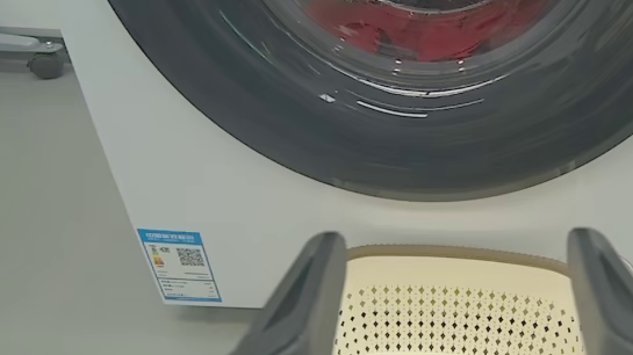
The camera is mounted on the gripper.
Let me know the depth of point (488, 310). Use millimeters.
564 millimeters.

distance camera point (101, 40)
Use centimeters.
52 centimeters.

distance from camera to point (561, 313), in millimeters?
515 millimeters.

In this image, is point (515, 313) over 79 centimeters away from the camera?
No.

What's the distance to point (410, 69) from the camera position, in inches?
19 inches.

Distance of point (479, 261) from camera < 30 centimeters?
No.

